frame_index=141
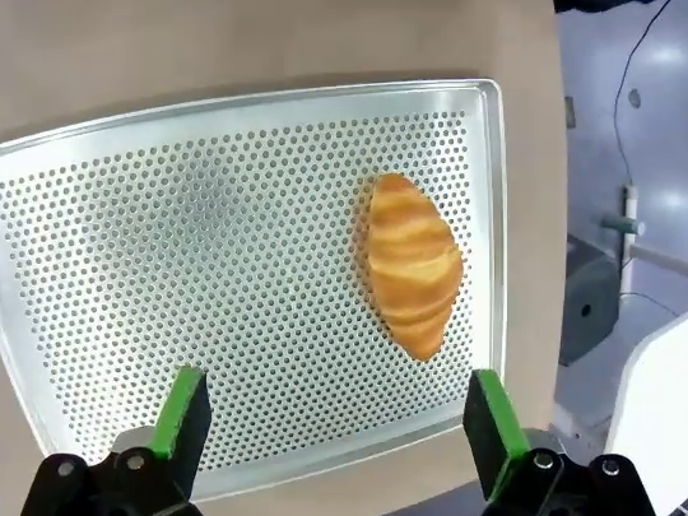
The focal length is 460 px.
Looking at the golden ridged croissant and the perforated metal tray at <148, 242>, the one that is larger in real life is the perforated metal tray.
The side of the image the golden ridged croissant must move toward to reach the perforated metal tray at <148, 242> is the left.
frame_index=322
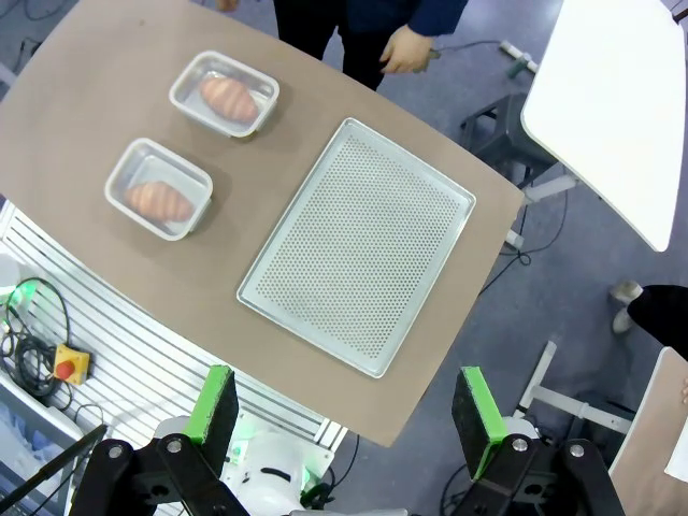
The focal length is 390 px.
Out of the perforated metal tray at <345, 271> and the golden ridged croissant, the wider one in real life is the perforated metal tray.
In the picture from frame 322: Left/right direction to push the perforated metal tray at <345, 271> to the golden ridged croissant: left.
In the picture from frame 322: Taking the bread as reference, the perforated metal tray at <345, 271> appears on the right side in the photo.
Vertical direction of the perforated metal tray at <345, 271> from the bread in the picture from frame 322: down
